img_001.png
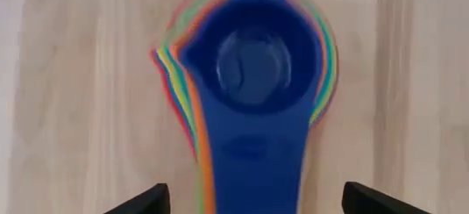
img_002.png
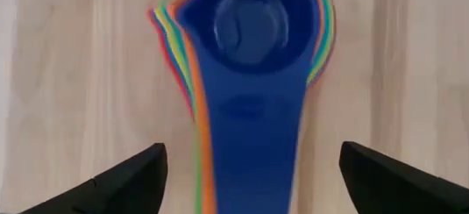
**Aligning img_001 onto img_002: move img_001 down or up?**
up

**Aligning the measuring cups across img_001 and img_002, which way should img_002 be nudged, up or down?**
down

